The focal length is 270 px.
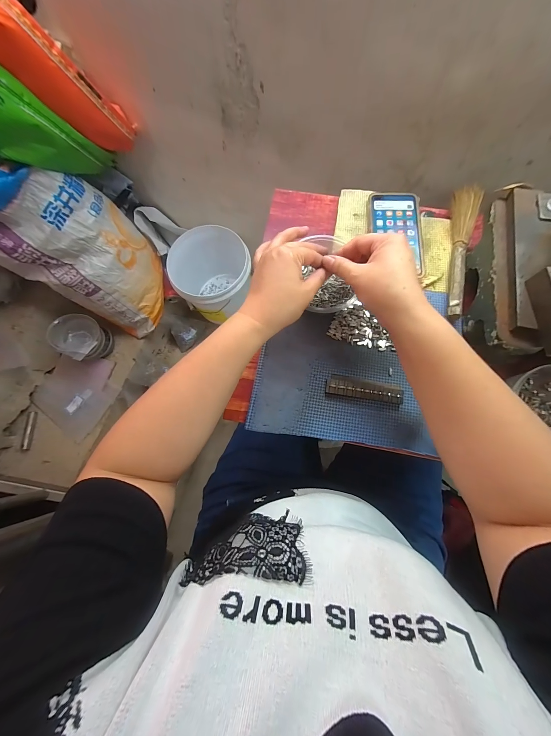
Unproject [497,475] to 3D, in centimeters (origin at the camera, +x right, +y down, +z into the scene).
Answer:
(18.8, 9.1, 22.6)

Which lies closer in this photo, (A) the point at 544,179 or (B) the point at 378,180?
(A) the point at 544,179

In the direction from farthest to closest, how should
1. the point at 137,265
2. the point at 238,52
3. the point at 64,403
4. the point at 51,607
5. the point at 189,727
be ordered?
1. the point at 64,403
2. the point at 137,265
3. the point at 238,52
4. the point at 51,607
5. the point at 189,727

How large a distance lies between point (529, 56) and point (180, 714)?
0.745m

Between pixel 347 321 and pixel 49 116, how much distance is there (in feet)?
2.236

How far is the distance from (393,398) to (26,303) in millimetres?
1055

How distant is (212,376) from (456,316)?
0.341 metres

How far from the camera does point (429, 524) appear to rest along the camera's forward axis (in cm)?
42.4

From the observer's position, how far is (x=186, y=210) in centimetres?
89.3

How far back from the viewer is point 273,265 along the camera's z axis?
270mm

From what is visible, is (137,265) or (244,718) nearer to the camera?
(244,718)

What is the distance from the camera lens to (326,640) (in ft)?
0.567

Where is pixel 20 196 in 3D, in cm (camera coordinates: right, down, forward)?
(-54.2, -36.3, 56.7)

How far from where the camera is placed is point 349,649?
0.173 metres

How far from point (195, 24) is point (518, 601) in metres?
0.859

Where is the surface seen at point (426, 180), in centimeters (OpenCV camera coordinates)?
(30.9, -38.5, 54.8)

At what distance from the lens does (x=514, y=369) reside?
35.9 centimetres

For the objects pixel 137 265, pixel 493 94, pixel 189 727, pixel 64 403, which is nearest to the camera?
pixel 189 727

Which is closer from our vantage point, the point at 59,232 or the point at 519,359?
the point at 519,359

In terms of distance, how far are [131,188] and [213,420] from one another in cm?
93.6

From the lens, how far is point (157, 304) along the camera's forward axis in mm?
878

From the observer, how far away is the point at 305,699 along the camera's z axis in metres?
0.149

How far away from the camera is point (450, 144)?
48.7 centimetres
